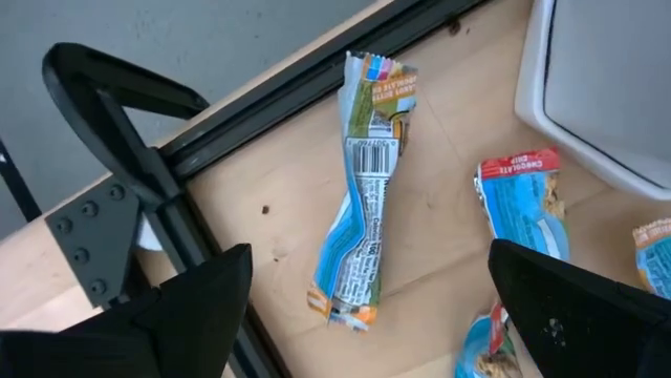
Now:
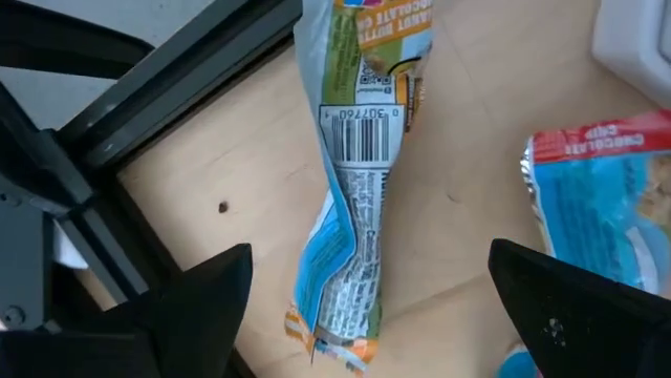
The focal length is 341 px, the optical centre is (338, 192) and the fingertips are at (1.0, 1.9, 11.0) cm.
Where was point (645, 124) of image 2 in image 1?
[542, 155]
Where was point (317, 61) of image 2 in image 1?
[347, 109]
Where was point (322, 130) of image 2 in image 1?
[346, 152]
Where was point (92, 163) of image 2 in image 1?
[181, 171]
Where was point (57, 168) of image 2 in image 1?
[158, 173]
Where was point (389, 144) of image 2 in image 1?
[389, 162]
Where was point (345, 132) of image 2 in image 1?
[361, 154]
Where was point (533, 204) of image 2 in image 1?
[483, 207]
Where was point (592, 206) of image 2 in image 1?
[516, 205]
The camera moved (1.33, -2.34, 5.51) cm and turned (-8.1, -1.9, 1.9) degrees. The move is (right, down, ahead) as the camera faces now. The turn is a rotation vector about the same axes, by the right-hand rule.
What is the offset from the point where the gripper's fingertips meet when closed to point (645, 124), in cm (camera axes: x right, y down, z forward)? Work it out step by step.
Match in image 1: (542, 155)
Lens distortion: small
Without the rotation = (542, 155) rotated by (8.1, 1.9, -1.9) degrees = (561, 96)
Shift in x = 561 - 645 = -84 px
Pixels from centre = 561 - 338 = 223 px
Depth = (focal length * move right - pixels from centre * move ahead) / shift = (341 * 1.33 - 223 * 5.51) / (-84) = (453.53 - 1228.73) / (-84) = -775.2 / (-84) = 9.2 cm
Right of the camera = (x - centre x) * depth / focal length = (645 - 338) * 9.2 / 341 = 8.3 cm
Down from the camera = (y - centre y) * depth / focal length = (124 - 192) * 9.2 / 341 = -1.8 cm
Offset = (right, down, depth) - fingertips = (8.3, -1.8, 9.2) - (1.0, 1.9, 11.0) = (7.3, -3.7, -1.8) cm
Between the fingers? no
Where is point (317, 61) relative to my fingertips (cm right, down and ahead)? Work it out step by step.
Match in image 1: (347, 109)
Lens distortion: small
Without the rotation = (347, 109) rotated by (8.1, 1.9, -1.9) degrees = (355, 55)
Shift in x = 355 - 317 = 38 px
Pixels from centre = 355 - 338 = 17 px
Depth = (focal length * move right - pixels from centre * move ahead) / shift = (341 * 1.33 - 17 * 5.51) / 38 = (453.53 - 93.67) / 38 = 359.86 / 38 = 9.5 cm
Right of the camera = (x - centre x) * depth / focal length = (317 - 338) * 9.5 / 341 = -0.6 cm
Down from the camera = (y - centre y) * depth / focal length = (61 - 192) * 9.5 / 341 = -3.6 cm
Offset = (right, down, depth) - fingertips = (-0.6, -3.6, 9.5) - (1.0, 1.9, 11.0) = (-1.6, -5.5, -1.5) cm
Between the fingers? no
